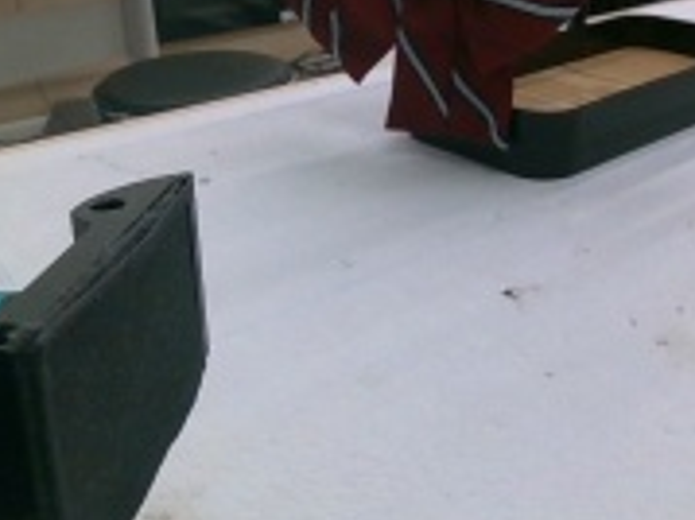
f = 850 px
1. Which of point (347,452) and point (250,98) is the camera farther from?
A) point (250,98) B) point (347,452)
A)
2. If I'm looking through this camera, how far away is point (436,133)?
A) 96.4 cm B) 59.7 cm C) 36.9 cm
C)
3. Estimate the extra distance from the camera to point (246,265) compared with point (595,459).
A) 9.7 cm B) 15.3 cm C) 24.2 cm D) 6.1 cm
A)
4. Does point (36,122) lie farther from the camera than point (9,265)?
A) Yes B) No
A)
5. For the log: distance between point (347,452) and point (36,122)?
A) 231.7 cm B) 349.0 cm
A)
